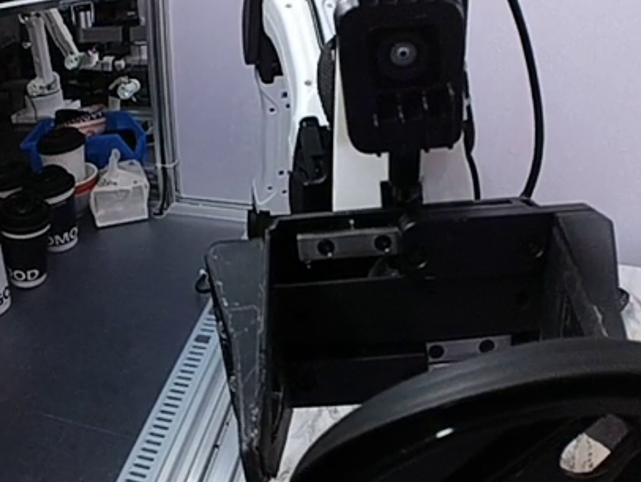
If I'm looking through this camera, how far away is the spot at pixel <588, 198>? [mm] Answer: 869 mm
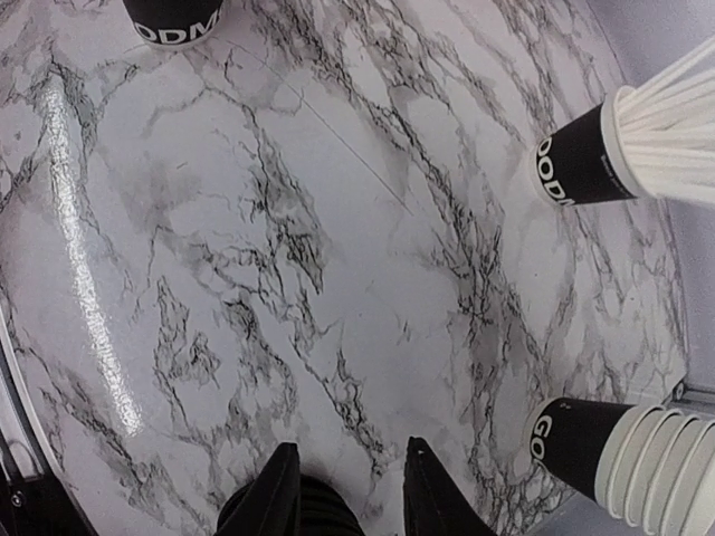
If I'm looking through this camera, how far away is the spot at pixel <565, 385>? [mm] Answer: 312 mm
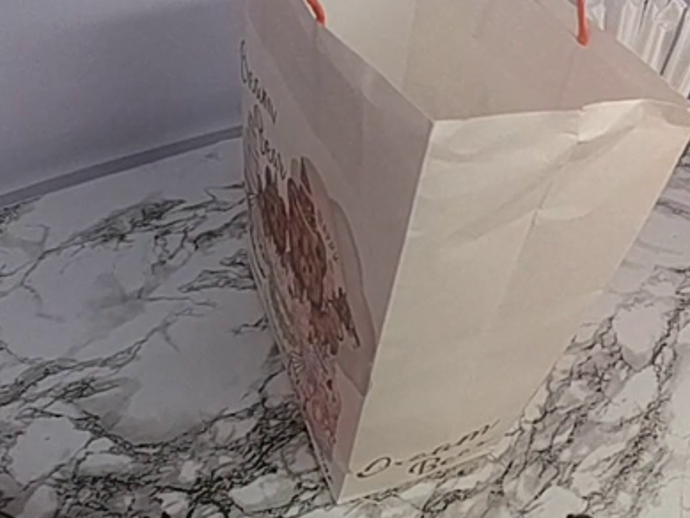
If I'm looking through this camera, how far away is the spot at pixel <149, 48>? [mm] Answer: 498 mm
